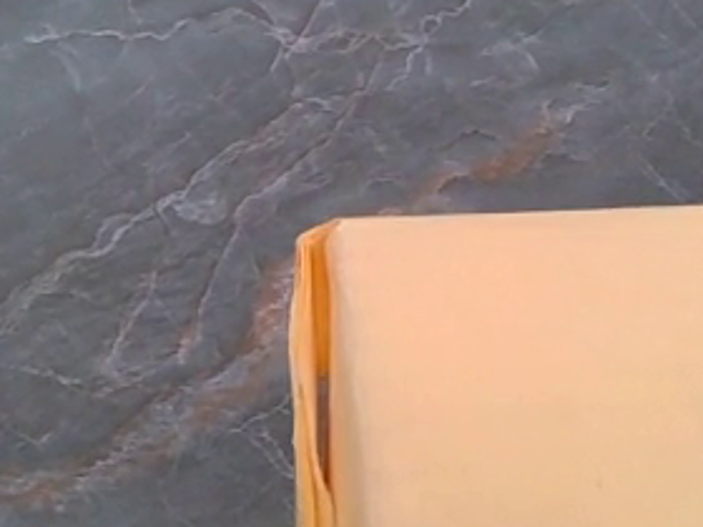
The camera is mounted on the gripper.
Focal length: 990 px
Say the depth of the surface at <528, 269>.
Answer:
Maybe 0.076 m.
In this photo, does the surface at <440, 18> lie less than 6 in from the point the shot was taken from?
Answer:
no
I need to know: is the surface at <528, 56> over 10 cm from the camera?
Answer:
yes
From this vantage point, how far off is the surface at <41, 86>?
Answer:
Roughly 0.208 m from the viewpoint.
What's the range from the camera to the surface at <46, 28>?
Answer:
That's 0.215 m.
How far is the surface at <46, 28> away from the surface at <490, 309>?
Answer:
I'd say 0.170 m.
